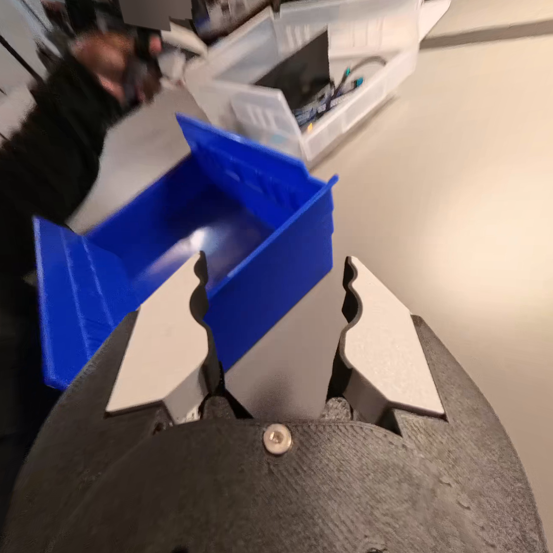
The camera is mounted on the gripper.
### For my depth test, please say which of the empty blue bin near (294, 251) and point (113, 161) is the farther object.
Point (113, 161) sits farther back.

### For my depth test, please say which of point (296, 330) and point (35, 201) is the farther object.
Point (35, 201) sits farther back.

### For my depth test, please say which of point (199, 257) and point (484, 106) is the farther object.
Point (484, 106) sits farther back.

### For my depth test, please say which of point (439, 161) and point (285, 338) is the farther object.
Point (439, 161) sits farther back.

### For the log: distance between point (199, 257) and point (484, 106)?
Somewhere around 373 mm.

